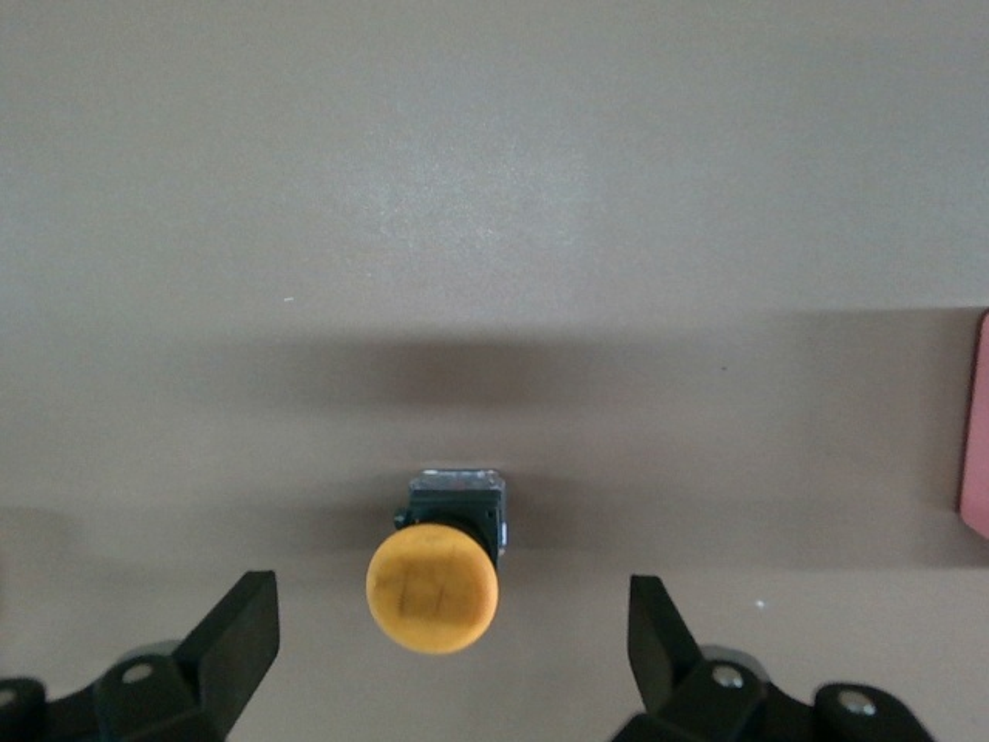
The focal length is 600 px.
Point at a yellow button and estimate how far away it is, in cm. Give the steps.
Position in the image: (430, 575)
Endpoints: (367, 588), (496, 588)
Size in the image = 496 - 367 = 129 px
Actual size: about 3.8 cm
Depth = focal length * actual size / size in the image = 600 * 3.8 / 129 = 17.7 cm
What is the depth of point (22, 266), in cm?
23.4
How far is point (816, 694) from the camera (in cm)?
10.0
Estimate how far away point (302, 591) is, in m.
0.254
